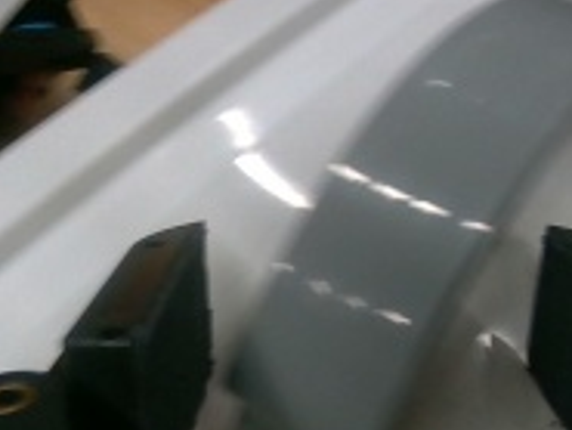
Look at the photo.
The camera is separated from pixel <428, 270> by 8.6 cm.
Pixel <564, 338> sits 9.0 cm from the camera.
Pixel <41, 60> is farther from the camera than pixel <431, 252> by 18.0 cm.
In camera coordinates, pixel <431, 276> has a depth of 8.6 cm.
The distance from pixel <41, 60> to pixel <431, 276> is 22.4 cm.
The camera is separated from pixel <81, 428> by 7.1 cm.
The distance between the lens and pixel <428, 264> is 8.6 cm.
Going straight from pixel <564, 338> to pixel <428, 264> covers 2.3 cm.
